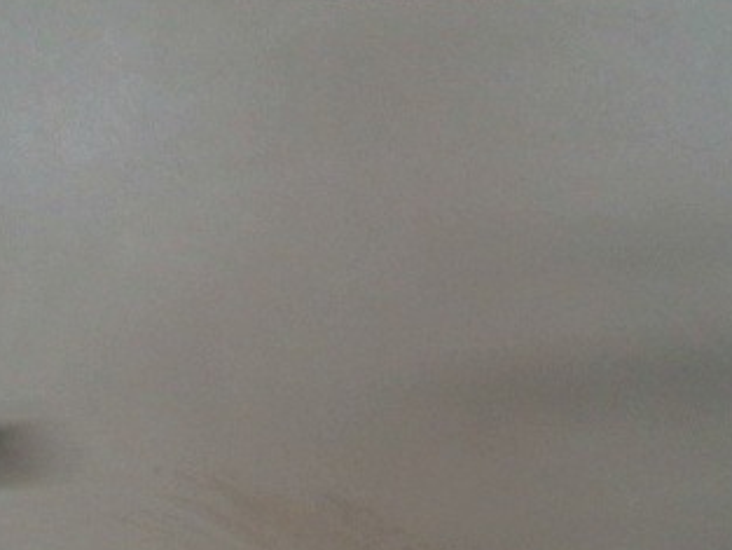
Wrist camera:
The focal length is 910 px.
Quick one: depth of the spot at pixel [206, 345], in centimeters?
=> approx. 60.4 centimeters
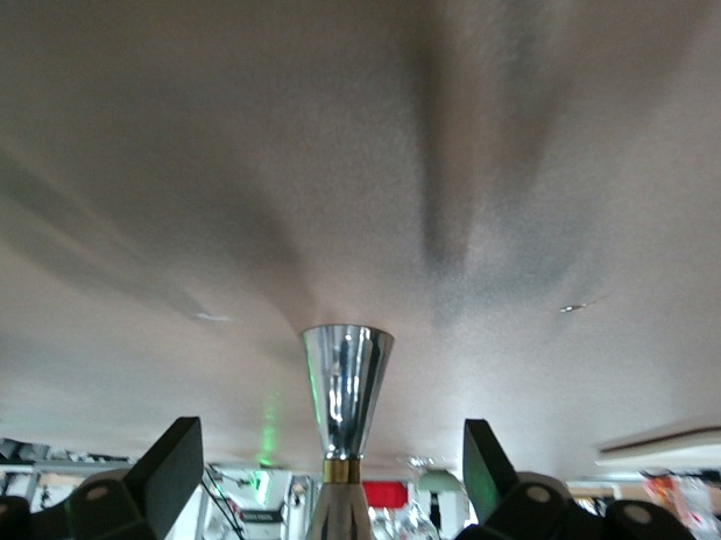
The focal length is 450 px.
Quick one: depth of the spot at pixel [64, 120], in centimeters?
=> approx. 8.0 centimeters
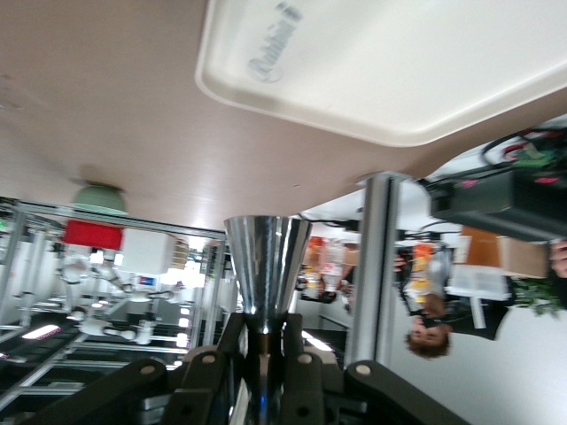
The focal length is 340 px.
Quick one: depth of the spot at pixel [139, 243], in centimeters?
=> approx. 230.2 centimeters
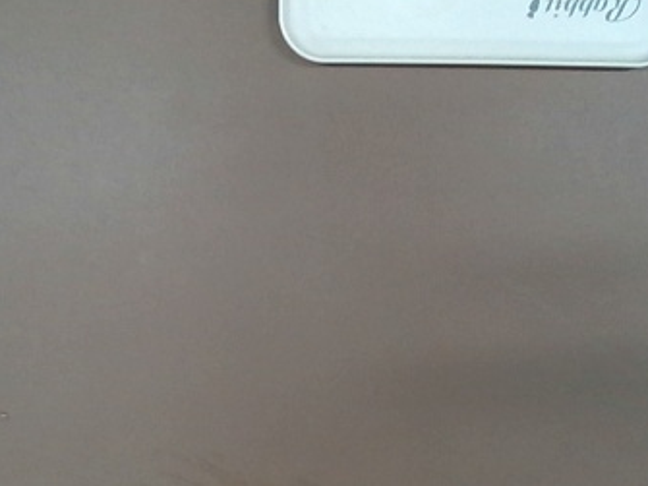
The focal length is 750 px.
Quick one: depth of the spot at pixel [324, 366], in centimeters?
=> approx. 60.1 centimeters
